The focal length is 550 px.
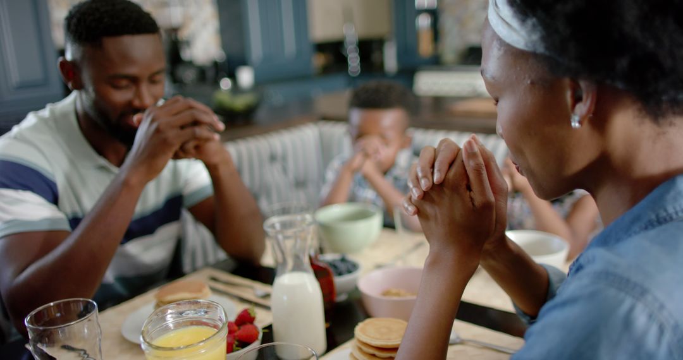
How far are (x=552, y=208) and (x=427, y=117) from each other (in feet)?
2.97

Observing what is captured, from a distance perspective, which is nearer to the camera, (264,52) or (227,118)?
(227,118)

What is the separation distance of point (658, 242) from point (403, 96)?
170cm

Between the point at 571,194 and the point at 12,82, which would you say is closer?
the point at 571,194

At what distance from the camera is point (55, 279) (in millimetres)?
1170

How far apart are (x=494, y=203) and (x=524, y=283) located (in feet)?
0.86

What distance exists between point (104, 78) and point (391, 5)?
5101 millimetres

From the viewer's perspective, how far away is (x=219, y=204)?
155 cm

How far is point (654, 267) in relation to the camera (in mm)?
530

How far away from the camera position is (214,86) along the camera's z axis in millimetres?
4684

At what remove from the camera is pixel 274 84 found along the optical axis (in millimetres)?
5137

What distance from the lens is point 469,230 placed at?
0.77 metres

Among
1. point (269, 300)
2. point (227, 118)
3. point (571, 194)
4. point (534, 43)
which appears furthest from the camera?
point (227, 118)

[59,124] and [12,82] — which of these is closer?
[59,124]

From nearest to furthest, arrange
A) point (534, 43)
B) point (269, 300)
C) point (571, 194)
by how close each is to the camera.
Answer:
point (534, 43) → point (269, 300) → point (571, 194)

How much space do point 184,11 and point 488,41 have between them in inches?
189

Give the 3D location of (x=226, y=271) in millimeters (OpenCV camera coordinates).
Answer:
(-297, 235, 1419)

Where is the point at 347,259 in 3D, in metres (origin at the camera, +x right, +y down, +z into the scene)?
(0.01, 0.19, 1.32)

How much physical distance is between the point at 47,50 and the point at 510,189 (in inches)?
122

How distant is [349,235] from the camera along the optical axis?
4.75 ft

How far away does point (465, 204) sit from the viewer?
77cm

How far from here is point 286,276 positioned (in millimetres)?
1008

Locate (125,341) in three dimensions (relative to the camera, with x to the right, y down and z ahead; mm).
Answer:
(-416, 311, 1062)
